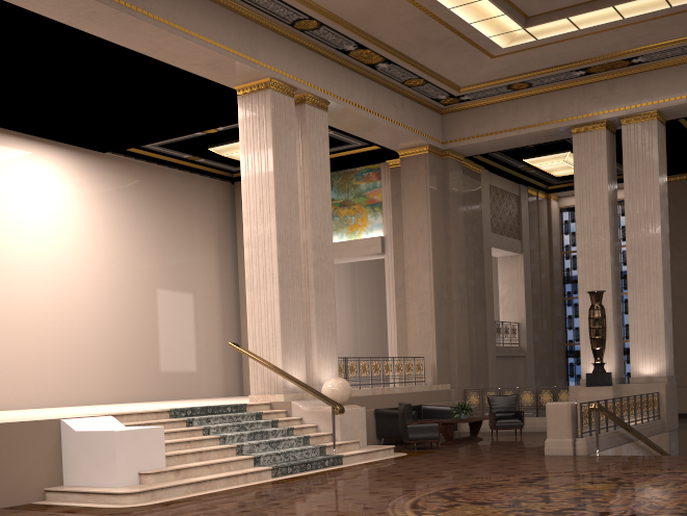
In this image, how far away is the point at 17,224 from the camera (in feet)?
59.0

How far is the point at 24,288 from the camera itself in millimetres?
17915

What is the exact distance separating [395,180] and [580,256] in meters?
4.85

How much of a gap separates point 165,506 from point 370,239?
42.3ft

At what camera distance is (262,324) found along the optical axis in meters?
15.5

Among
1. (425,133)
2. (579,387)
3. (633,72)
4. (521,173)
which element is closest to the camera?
(579,387)

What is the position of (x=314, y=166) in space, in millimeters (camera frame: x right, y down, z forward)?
(-518, -1593, 16728)

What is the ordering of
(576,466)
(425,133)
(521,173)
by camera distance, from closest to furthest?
(576,466) → (425,133) → (521,173)

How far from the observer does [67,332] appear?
18.6 metres

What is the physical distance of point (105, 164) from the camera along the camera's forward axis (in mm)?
20176

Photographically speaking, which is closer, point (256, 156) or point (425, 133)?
point (256, 156)

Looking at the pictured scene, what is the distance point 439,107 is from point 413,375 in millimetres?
5993

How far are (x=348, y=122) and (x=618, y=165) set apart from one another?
9.03m

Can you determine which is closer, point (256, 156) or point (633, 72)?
point (256, 156)

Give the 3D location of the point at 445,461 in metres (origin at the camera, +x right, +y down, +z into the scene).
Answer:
(1.54, 3.04, 13.51)

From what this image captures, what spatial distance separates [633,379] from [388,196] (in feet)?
23.4

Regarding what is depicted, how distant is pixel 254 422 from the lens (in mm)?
13810

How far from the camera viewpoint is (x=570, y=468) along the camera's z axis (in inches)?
464

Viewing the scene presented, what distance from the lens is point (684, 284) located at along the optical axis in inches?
967

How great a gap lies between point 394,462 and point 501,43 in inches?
324

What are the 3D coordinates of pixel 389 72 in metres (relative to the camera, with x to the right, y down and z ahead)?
(0.89, -3.56, 18.56)

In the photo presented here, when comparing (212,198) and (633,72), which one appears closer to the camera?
(633,72)

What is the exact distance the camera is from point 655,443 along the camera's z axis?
16.9 metres
